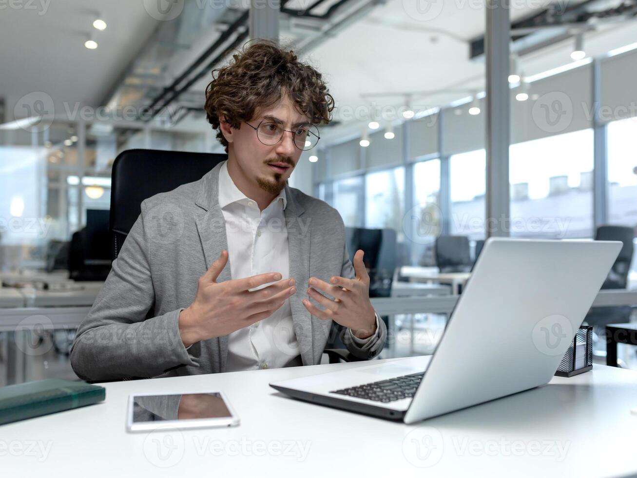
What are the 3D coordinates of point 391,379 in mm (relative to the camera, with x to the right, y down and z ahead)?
(117, 226, 931)

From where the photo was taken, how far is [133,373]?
1.24 metres

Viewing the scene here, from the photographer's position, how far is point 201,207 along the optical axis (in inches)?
59.2

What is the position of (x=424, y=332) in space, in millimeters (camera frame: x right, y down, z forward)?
(523, 461, 2852)

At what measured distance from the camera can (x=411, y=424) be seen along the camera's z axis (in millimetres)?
750

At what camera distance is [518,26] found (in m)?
3.07

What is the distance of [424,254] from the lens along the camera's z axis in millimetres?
2907

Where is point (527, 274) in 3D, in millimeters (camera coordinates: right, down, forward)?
(268, 45, 741)

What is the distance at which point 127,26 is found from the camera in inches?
95.2

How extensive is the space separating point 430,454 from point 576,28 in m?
3.19

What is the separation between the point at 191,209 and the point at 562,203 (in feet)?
7.85

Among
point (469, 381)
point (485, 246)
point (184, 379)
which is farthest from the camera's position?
point (184, 379)

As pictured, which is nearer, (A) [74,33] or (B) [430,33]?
(A) [74,33]

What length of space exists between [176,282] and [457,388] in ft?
2.81

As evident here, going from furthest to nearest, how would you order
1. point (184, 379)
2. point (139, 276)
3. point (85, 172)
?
1. point (85, 172)
2. point (139, 276)
3. point (184, 379)

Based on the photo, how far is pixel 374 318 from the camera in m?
1.37

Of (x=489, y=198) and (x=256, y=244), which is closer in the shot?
(x=256, y=244)

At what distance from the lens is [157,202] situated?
4.94ft

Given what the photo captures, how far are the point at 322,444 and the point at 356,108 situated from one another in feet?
7.49

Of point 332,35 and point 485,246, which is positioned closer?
point 485,246

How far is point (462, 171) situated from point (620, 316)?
121cm

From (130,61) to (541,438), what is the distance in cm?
224

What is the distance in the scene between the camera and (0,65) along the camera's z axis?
2227 mm
